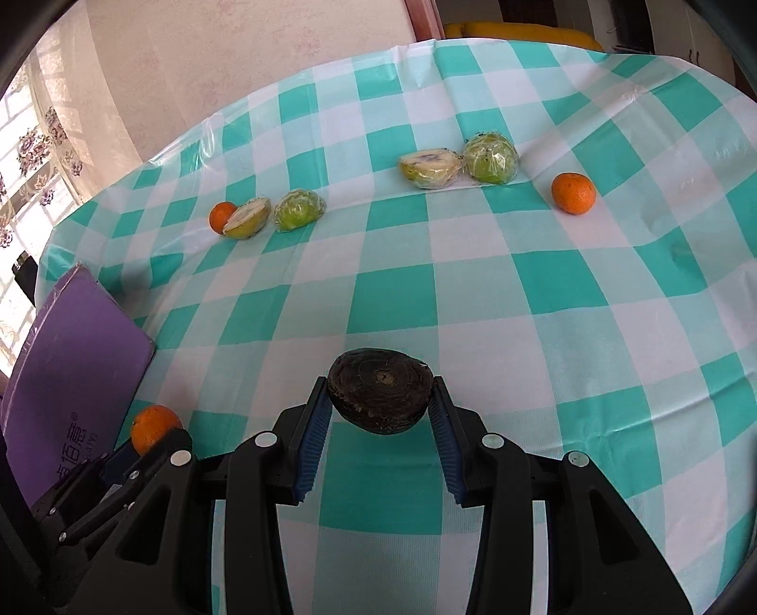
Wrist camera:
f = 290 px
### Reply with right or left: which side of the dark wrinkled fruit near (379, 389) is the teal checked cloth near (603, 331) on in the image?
right

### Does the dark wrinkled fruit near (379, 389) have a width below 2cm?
no

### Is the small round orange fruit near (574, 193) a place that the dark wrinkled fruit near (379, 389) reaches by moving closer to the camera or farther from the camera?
farther

